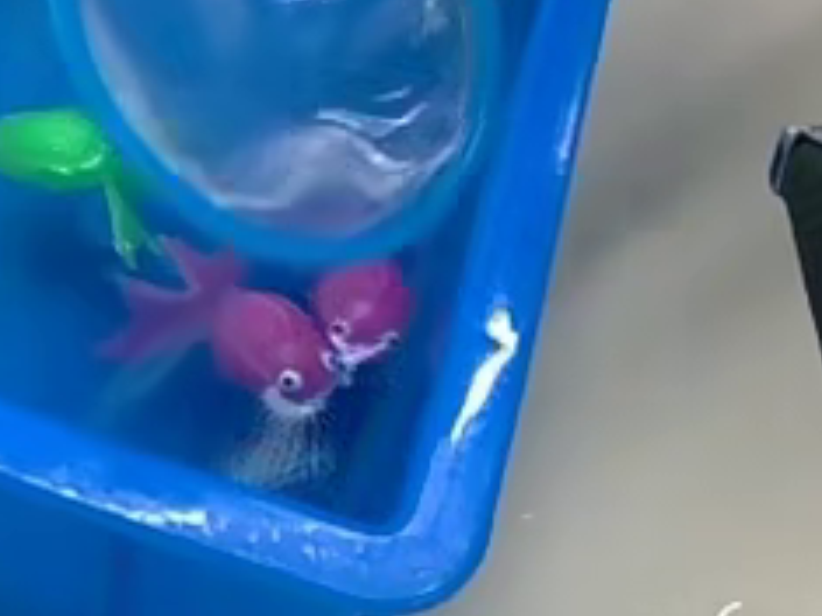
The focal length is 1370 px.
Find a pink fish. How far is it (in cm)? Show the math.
Position in the image: (362, 302)
Endpoints: (325, 333), (412, 295)
Apparent size = √((412 - 325)² + (333 - 295)²) = 95 px
Actual size ≈ 1.5 cm
Distance = focal length × actual size / apparent size = 1370 × 1.5 / 95 = 21.6 cm
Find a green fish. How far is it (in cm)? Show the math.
Position in the image: (50, 145)
Endpoints: (4, 118), (138, 213)
Apparent size = √((138 - 4)² + (213 - 118)²) = 164 px
Actual size ≈ 2.6 cm
Distance = focal length × actual size / apparent size = 1370 × 2.6 / 164 = 21.7 cm
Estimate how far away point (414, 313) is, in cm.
21.5
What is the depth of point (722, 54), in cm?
31.9
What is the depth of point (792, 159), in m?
0.098
